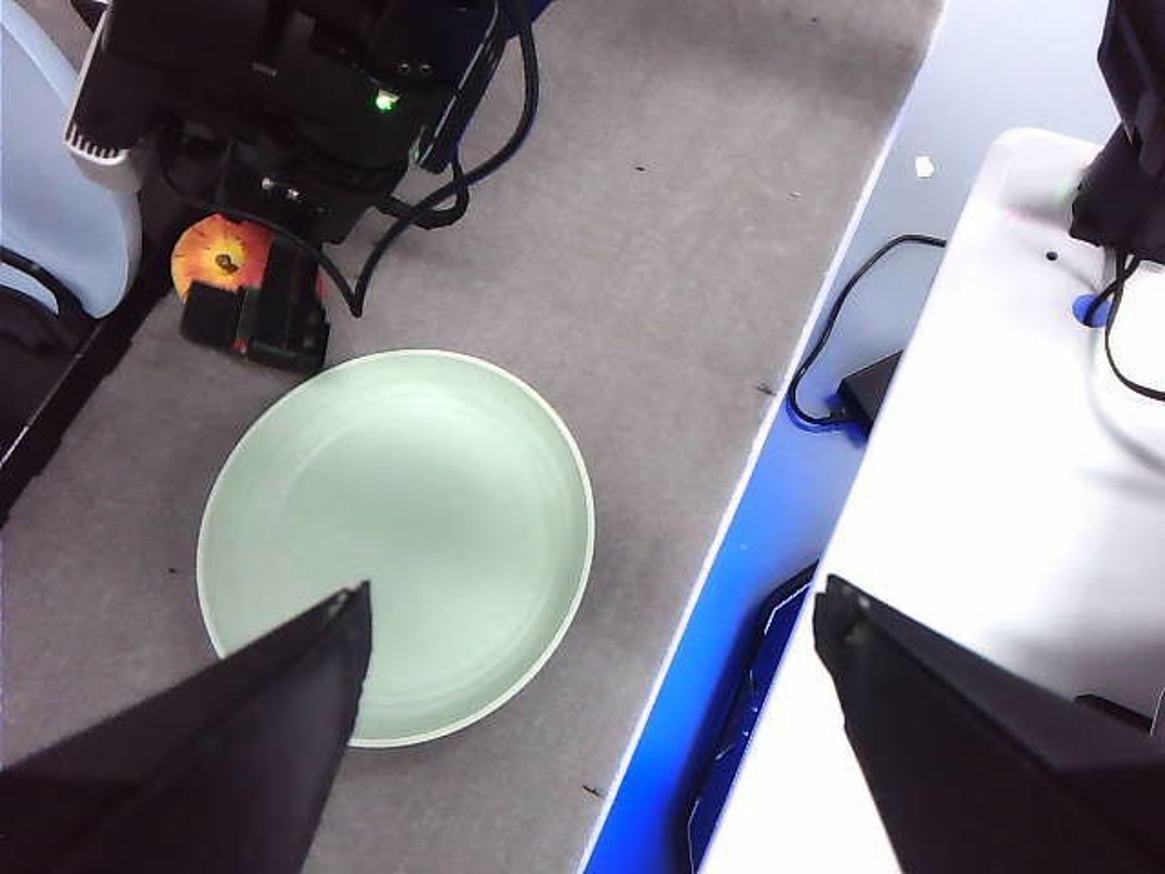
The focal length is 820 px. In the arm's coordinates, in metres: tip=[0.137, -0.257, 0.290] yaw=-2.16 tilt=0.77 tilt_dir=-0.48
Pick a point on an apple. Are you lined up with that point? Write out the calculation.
Apple: pixel (219, 254)
Where the gripper would land if lowered straight down: (665, 728)
Error right in the image ≈ -0.219 m
Error up in the image ≈ 0.232 m
Image right, in the arm's axes = (cos(yaw), sin(yaw)) = (cos(-2.16), sin(-2.16)) = (-0.556, -0.831)
Image up, in the arm's axes = (-sin(yaw), cos(yaw)) = (0.831, -0.556)
Move = error right * image right + error up * image up = -0.219 * (-0.556, -0.831) + 0.232 * (0.831, -0.556) = (0.315, 0.053) m
New position = tip + move = (0.137, -0.257) + (0.315, 0.053) = (0.452, -0.204) m
Length of the move = sqrt(0.315^2 + 0.053^2) = 0.319 m
Lined up (within 0.02 m)? 0.319 >= 0.02, so no
